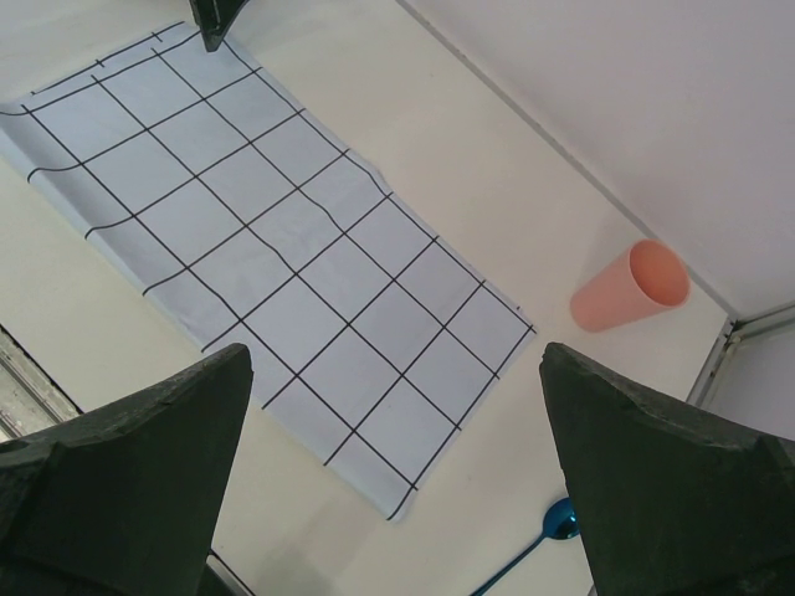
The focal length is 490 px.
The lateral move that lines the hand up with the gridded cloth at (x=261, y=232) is 0.157 m to the left.
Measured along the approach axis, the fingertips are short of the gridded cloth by 0.327 m.
